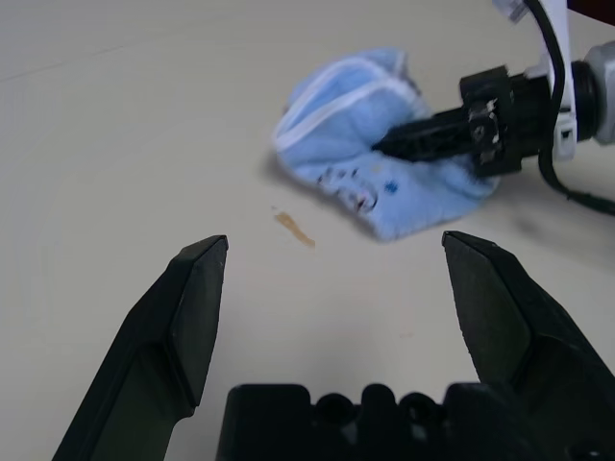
### How much more distant than the surface at [571, 428] is the surface at [427, 258]?
a) 19.2 cm
b) 33.4 cm
a) 19.2 cm

### How much more distant than the surface at [440, 309] is the rag at [384, 182]?
a) 3.8 cm
b) 1.8 cm
a) 3.8 cm

### How much more distant than the surface at [510, 367] is the surface at [178, 198]?
a) 4.3 cm
b) 39.4 cm
c) 9.0 cm
d) 18.9 cm
d) 18.9 cm

### How much more distant than the surface at [406, 401] is the surface at [310, 112]?
a) 10.3 cm
b) 4.8 cm
c) 47.7 cm
d) 22.2 cm
d) 22.2 cm

### The rag at [384, 182] to the surface at [178, 198], how far?
a) 14.9 cm
b) 7.5 cm
a) 14.9 cm

